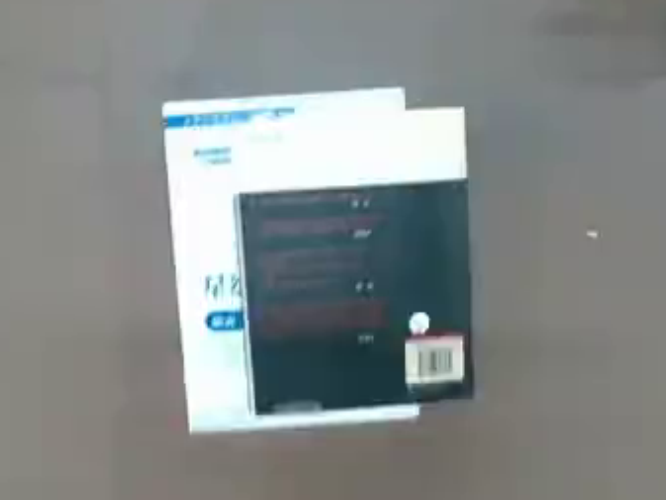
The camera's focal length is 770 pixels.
Operator: How far from the camera would you say the book seen at x=352, y=295 is? A rough figure will do. Spell it out.
Robot: Fifty-five centimetres.
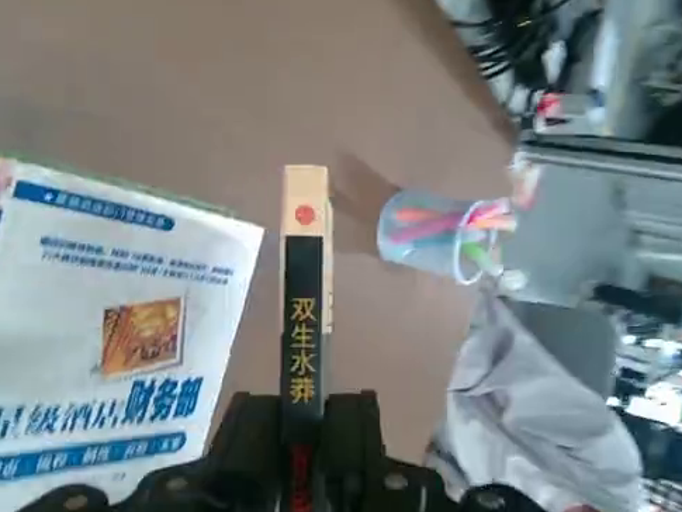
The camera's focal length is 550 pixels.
Operator: How far from the camera would you say the white book seen at x=82, y=355 is? A rough figure will do. Spell it out.
Robot: Thirty centimetres.
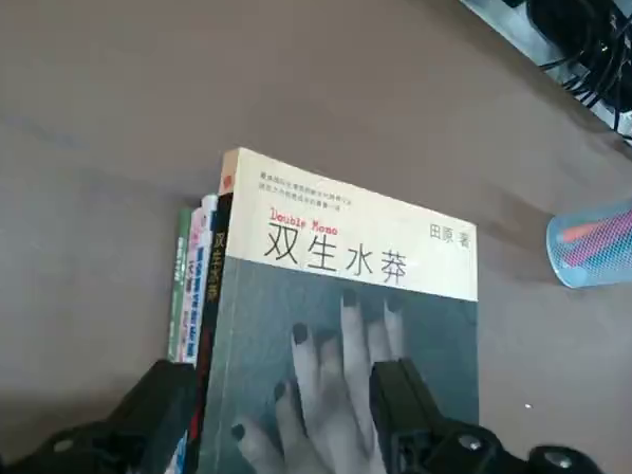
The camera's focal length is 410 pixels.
Operator: How far from the camera would you say pixel x=110, y=97 is? A rough figure will do. Spell it out.
Robot: Twenty-two centimetres.
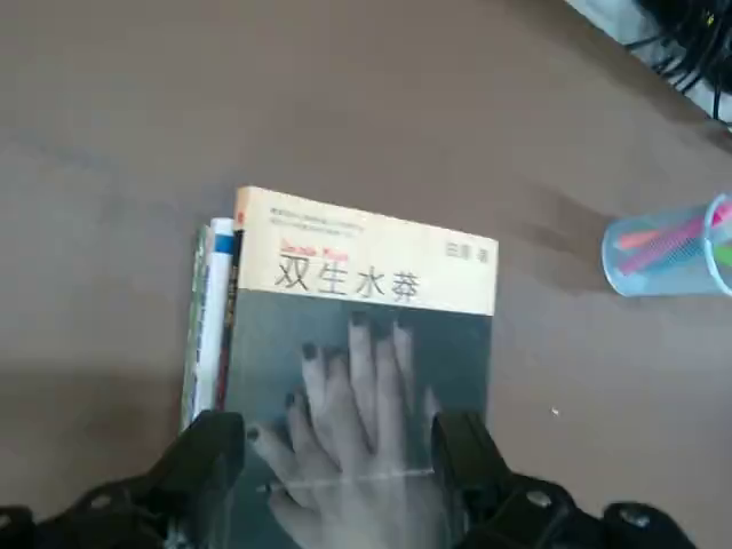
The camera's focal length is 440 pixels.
Operator: How far from the camera would you say pixel x=209, y=149 is? A rough figure will do. Spell it out.
Robot: Twenty-seven centimetres.
